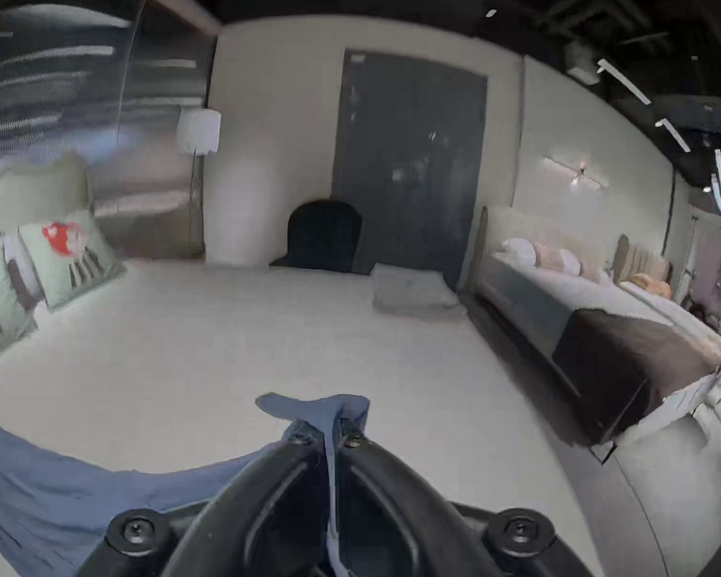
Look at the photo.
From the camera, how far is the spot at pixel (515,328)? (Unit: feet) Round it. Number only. 6
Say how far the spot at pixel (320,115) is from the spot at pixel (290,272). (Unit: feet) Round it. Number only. 6
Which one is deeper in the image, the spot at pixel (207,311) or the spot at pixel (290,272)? spot at pixel (290,272)
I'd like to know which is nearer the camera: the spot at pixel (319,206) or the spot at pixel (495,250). spot at pixel (319,206)
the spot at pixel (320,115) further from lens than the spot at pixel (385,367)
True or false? True
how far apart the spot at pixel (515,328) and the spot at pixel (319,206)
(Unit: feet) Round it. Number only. 6
